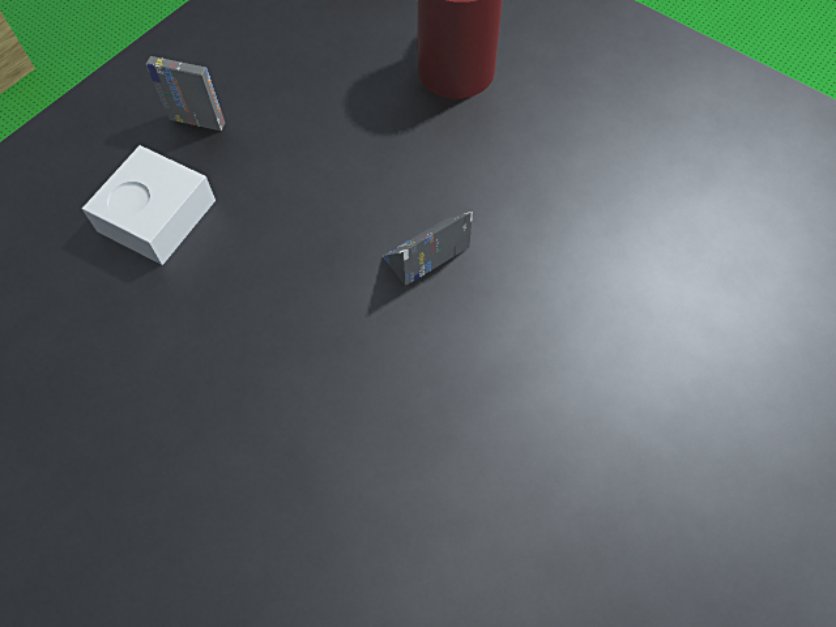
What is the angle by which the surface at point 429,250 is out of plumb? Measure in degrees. Around 0 deg.
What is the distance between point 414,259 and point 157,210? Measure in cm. Around 20.6 cm.
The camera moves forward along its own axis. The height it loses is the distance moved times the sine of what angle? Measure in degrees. Around 62 deg.
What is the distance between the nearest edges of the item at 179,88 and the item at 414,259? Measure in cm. Around 19.5 cm.
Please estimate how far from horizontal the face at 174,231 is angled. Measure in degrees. Around 90 deg.
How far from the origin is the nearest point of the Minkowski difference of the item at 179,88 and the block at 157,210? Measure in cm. Around 5.5 cm.
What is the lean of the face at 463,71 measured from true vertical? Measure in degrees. Around 0 deg.
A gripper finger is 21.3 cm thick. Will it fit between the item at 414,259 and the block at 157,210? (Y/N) N.
